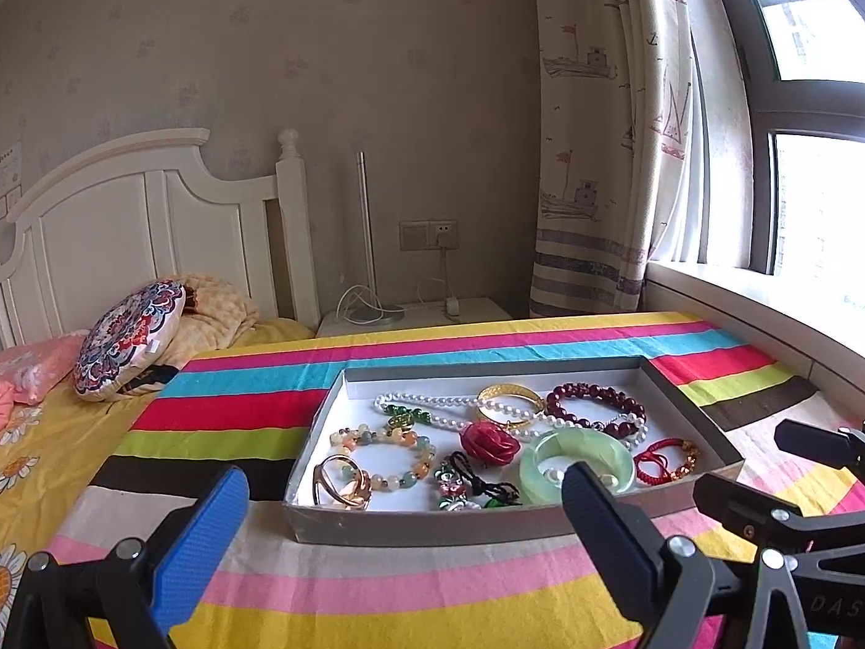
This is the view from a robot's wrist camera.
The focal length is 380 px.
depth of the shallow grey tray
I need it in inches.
approximately 7.3 inches

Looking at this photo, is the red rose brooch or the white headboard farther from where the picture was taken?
the white headboard

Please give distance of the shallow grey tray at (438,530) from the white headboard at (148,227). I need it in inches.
approximately 47.8 inches

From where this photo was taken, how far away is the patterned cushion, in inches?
approximately 25.4 inches

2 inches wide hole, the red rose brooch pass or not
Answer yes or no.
yes

